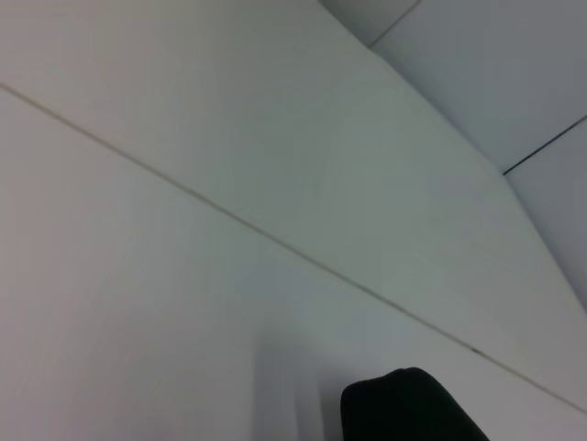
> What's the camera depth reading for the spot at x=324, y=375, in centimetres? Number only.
29.0
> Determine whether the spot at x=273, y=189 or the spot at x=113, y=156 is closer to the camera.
spot at x=113, y=156
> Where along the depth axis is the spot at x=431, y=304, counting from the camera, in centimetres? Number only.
45.1
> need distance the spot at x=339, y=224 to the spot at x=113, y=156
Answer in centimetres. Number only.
19.2
